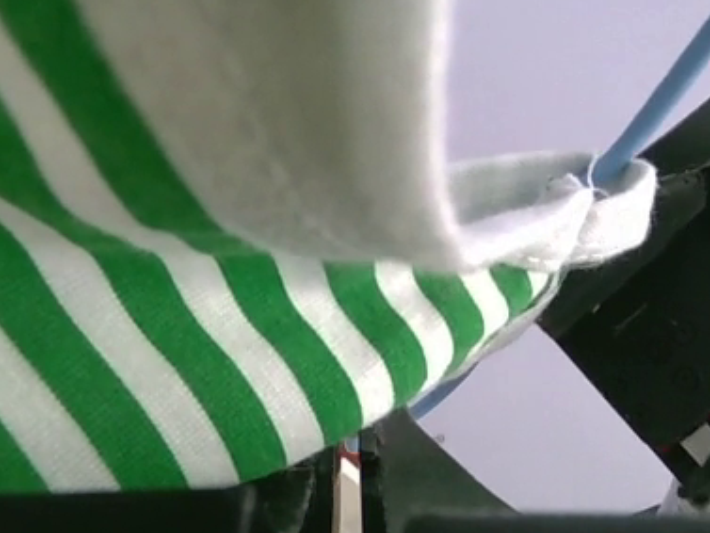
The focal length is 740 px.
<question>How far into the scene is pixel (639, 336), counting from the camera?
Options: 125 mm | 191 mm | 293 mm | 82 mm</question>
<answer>191 mm</answer>
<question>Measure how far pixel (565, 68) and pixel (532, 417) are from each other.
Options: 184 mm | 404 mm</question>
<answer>404 mm</answer>
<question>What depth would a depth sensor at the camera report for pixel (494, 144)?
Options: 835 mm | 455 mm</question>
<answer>835 mm</answer>
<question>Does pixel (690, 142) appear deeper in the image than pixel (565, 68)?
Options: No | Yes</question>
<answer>No</answer>
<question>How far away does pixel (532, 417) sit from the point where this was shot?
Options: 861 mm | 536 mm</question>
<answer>861 mm</answer>
